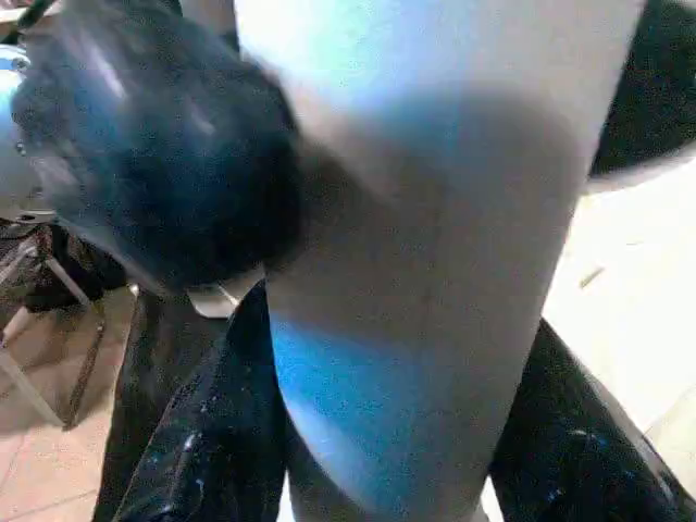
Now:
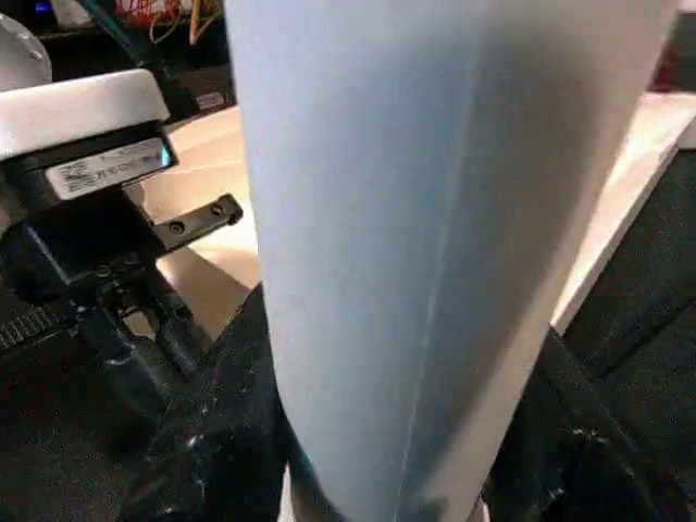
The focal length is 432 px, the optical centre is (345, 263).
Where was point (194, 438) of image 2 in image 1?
on the gripper
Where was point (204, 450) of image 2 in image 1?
on the gripper
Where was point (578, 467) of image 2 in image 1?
on the gripper
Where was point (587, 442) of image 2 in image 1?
on the gripper
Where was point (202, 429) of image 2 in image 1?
on the gripper
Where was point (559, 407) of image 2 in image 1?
on the gripper
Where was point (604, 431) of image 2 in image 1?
on the gripper
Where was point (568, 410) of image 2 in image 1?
on the gripper
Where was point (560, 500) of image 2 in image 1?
on the gripper
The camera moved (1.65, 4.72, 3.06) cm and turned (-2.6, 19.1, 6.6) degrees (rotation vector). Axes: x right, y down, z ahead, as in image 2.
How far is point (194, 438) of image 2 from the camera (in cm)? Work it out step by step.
Same point in image 1: it moves with the camera, so can't triangulate
Depth by eye: about 6.0 cm
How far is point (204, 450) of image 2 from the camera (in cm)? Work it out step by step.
Same point in image 1: it moves with the camera, so can't triangulate
Depth by eye: about 5.9 cm
